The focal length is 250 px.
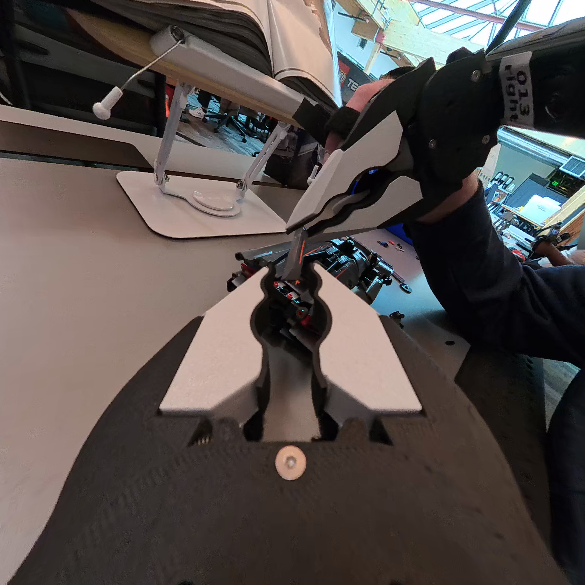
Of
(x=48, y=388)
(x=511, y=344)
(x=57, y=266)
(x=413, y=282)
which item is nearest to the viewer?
(x=48, y=388)

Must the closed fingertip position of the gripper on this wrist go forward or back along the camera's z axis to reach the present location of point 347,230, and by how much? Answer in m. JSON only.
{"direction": "forward", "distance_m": 0.034}

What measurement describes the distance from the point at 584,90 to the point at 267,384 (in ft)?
0.596

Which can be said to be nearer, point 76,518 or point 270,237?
point 76,518

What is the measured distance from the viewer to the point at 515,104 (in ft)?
0.490

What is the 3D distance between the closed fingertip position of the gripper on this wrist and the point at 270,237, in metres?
0.254

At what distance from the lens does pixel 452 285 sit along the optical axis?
33.5cm

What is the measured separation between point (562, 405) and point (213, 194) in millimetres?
524

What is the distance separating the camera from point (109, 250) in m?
0.244

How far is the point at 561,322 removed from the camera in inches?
11.70

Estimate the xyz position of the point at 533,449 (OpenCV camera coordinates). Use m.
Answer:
(0.239, 0.156, 0.244)

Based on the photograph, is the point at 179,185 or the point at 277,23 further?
the point at 179,185

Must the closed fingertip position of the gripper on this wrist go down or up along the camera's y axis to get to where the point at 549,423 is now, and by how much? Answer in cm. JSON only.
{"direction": "down", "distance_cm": 16.1}

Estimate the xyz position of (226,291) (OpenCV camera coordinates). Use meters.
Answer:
(-0.071, -0.001, 0.267)

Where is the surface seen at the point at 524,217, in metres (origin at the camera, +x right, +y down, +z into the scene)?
(4.588, -1.491, 4.853)

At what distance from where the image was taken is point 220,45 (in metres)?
0.224

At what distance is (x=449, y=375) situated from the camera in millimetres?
308

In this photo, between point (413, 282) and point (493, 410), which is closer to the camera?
point (493, 410)

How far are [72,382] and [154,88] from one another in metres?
1.342

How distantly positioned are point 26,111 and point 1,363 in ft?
1.514

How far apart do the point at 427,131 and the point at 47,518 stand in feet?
0.976

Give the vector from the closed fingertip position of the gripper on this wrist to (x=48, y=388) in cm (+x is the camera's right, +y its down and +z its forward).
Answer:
(-14.8, 7.3, -0.3)

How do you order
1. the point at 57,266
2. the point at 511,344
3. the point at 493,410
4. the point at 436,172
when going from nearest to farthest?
the point at 436,172, the point at 57,266, the point at 493,410, the point at 511,344

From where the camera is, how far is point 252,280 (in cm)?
11.6

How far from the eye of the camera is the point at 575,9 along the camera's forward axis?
12.662ft

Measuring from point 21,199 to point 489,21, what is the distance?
7715mm

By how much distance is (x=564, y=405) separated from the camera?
0.860ft
